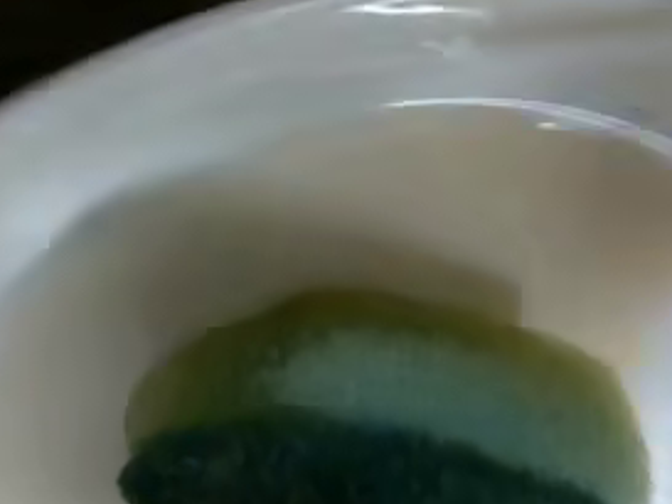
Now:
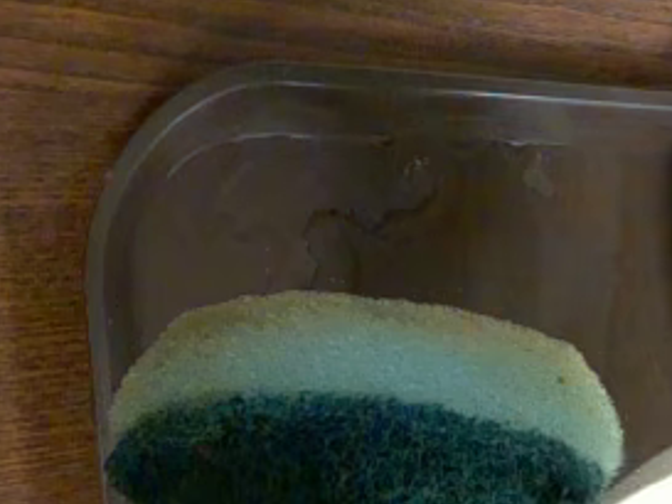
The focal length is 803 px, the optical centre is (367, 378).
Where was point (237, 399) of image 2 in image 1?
moved
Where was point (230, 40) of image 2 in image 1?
out of view
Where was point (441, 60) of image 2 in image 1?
out of view
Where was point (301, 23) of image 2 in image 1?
out of view
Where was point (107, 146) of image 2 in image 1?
out of view
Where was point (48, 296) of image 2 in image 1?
out of view
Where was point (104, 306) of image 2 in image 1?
out of view
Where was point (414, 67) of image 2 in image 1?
out of view
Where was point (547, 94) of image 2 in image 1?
out of view
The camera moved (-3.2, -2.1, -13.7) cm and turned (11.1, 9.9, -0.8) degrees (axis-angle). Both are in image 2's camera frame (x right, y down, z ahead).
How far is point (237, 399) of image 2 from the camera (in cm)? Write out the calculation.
Same point in image 1: it moved, so can't triangulate
Estimated depth ≈ 8.0 cm
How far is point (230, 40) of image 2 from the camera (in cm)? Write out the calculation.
Same point in image 1: out of view, so can't triangulate
Estimated depth ≈ 18.6 cm
